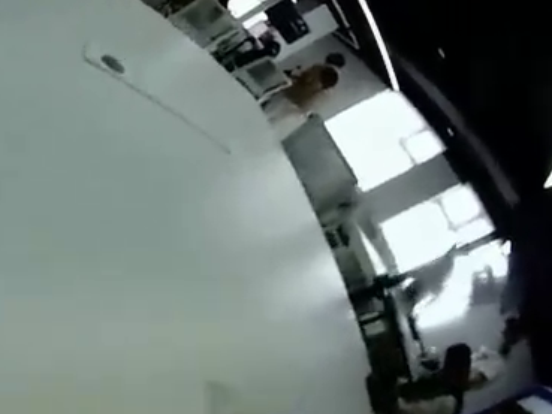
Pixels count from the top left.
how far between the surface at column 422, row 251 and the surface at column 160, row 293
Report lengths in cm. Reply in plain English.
Estimated: 471.2 cm.
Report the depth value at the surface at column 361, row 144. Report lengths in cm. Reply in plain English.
Approximately 529.6 cm.
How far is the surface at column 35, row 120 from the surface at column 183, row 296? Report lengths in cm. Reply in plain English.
Looks like 18.8 cm.
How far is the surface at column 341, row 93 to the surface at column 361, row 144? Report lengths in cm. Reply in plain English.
Somewhere around 121.7 cm.
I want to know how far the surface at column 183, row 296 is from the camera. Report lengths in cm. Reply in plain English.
It's about 23.3 cm away.
